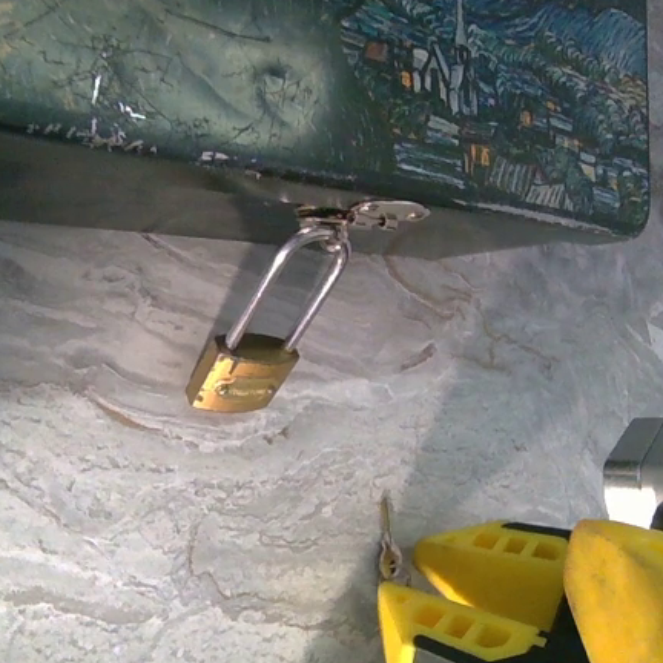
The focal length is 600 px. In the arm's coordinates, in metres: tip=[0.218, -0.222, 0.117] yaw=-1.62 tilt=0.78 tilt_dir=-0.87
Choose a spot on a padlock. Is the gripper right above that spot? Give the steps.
Padlock: at (243, 378)
Spot straight below the gripper: (63, 465)
Offset right in the picture ≈ 0.049 m
Offset up in the picture ≈ 0.025 m
Picture right, in the arm's axes = (cos(yaw), sin(yaw)) = (cos(-1.62), sin(-1.62)) = (-0.049, -0.999)
Picture up, in the arm's axes = (-sin(yaw), cos(yaw)) = (0.999, -0.049)
Move = offset right * picture right + offset up * picture up = 0.049 * (-0.049, -0.999) + 0.025 * (0.999, -0.049) = (0.023, -0.050) m
Target = tip + move = (0.218, -0.222) + (0.023, -0.050) = (0.241, -0.272) m
Length of the move = sqrt(0.023^2 + (-0.050)^2) = 0.055 m
Lined up (within 0.02 m)? 0.055 >= 0.02, so no
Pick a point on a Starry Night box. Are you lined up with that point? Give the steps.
Starry Night box: at (226, 69)
Spot straight below the gripper: (63, 465)
Offset right in the picture ≈ 0.002 m
Offset up in the picture ≈ 0.084 m
Picture right, in the arm's axes = (cos(yaw), sin(yaw)) = (cos(-1.62), sin(-1.62)) = (-0.049, -0.999)
Picture up, in the arm's axes = (-sin(yaw), cos(yaw)) = (0.999, -0.049)
Move = offset right * picture right + offset up * picture up = 0.002 * (-0.049, -0.999) + 0.084 * (0.999, -0.049) = (0.084, -0.006) m
Target = tip + move = (0.218, -0.222) + (0.084, -0.006) = (0.302, -0.228) m
Length of the move = sqrt(0.084^2 + (-0.006)^2) = 0.084 m
Lined up (within 0.02 m)? 0.084 >= 0.02, so no
